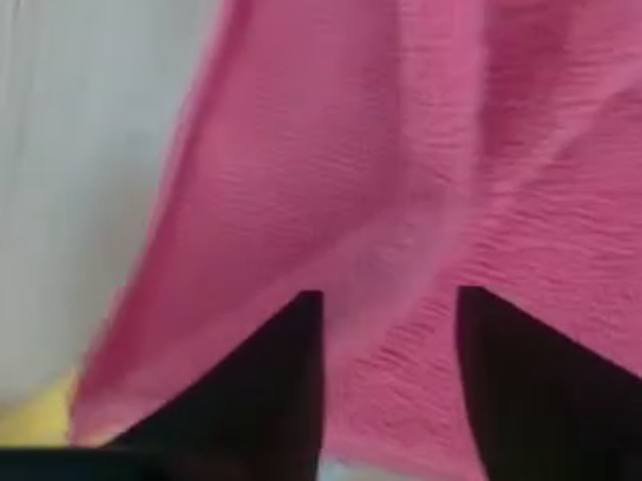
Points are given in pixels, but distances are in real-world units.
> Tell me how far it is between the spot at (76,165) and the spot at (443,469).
11.5 cm
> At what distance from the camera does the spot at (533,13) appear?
14.4 cm
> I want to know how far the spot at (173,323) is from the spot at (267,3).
7.4 cm
